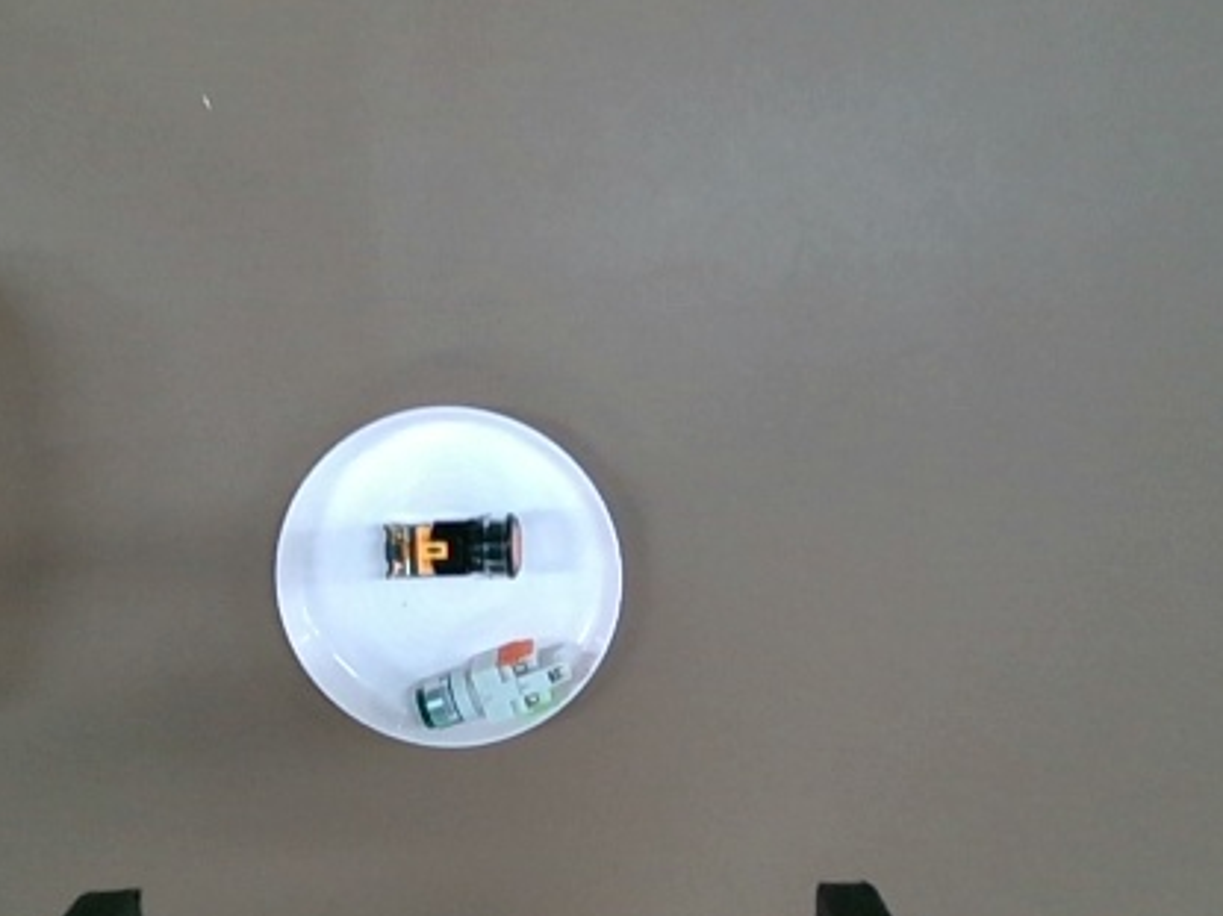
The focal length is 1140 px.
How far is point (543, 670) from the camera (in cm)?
59.3
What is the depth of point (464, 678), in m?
0.605
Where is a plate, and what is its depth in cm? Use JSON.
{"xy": [366, 634], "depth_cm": 62.5}
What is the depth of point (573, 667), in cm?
61.0
